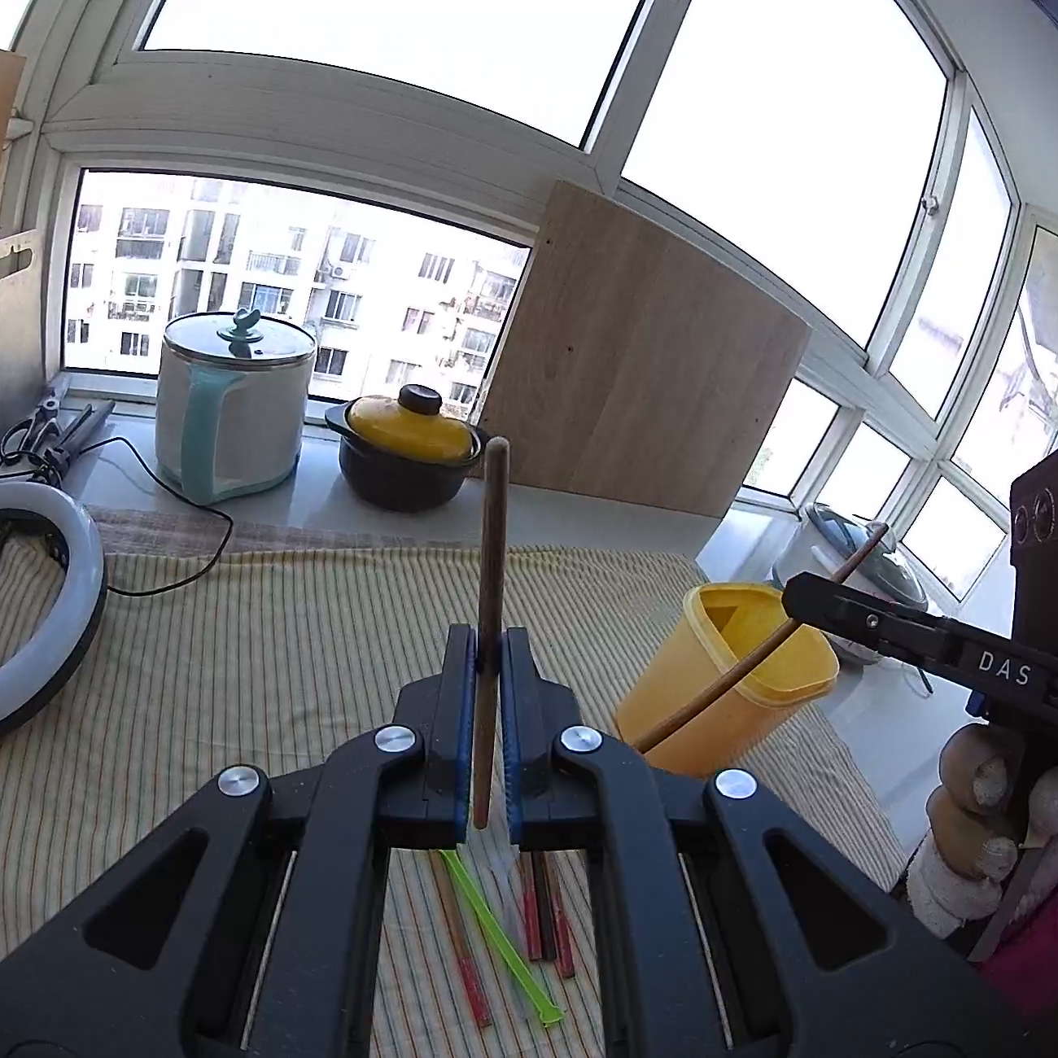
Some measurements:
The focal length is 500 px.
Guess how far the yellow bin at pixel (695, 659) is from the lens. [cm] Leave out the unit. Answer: 31.1
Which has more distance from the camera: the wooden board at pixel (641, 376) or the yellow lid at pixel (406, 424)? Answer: wooden board
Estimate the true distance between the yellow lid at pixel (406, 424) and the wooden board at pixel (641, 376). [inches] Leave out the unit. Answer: 14.0
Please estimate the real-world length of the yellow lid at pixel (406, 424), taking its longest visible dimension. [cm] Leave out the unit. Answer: 14.4
